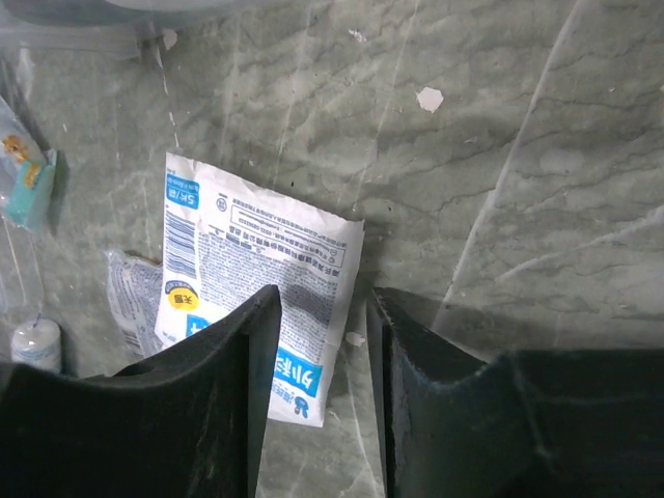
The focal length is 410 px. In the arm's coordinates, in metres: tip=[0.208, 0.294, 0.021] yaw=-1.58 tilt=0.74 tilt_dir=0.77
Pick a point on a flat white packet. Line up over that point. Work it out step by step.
Flat white packet: at (259, 280)
Where the gripper would land: (331, 292)
Error right in the image ≈ -0.027 m
Error up in the image ≈ 0.001 m
Image right, in the arm's axes = (cos(yaw), sin(yaw)) = (cos(-1.58), sin(-1.58)) = (-0.009, -1.000)
Image up, in the arm's axes = (-sin(yaw), cos(yaw)) = (1.000, -0.009)
Move = error right · image right + error up · image up = -0.027 · (-0.009, -1.000) + 0.001 · (1.000, -0.009) = (0.001, 0.027) m
New position = tip + move = (0.208, 0.294) + (0.001, 0.027) = (0.209, 0.321) m
Length of the move = √(0.001² + 0.027²) = 0.027 m
Already lined up (within 0.02 m)? 0.027 ≥ 0.02, so no
